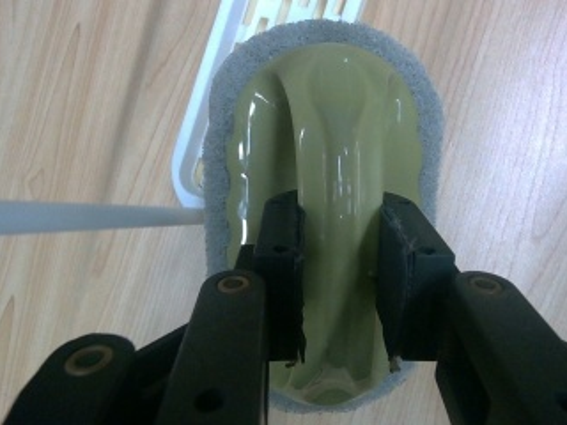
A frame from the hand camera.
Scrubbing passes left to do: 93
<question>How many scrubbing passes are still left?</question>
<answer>93 passes</answer>
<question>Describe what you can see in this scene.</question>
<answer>A black two-fingered gripper is closed around the green handle of a scrubber with a grey sponge pad. Below it is a light wood-grain surface. Part of a white slotted plastic item is behind the scrubber, and a pale rod-like object comes in from the left.</answer>
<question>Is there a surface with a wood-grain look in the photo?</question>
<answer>Yes, the surface in the background has a light wood-grain look.</answer>
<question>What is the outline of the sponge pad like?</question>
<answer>It is a long oval with rounded ends.</answer>
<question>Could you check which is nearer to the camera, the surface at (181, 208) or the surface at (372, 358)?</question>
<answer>The surface at (372, 358)</answer>
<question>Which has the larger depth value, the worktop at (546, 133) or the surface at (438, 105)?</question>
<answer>The worktop at (546, 133)</answer>
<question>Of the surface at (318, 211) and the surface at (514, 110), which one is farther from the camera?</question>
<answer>The surface at (514, 110)</answer>
